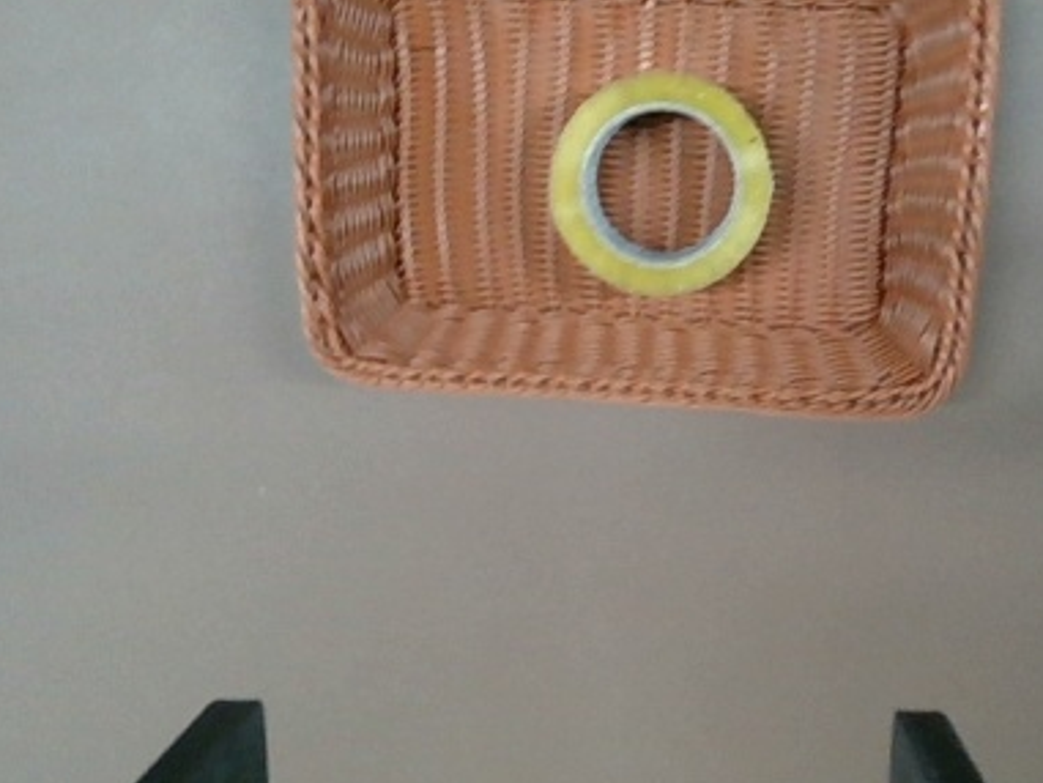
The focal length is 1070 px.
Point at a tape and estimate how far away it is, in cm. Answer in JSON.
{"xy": [661, 184], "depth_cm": 58.7}
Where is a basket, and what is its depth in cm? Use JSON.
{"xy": [641, 376], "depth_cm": 56.1}
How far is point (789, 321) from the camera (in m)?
0.598
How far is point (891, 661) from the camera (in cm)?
64.1
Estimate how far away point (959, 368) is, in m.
0.541
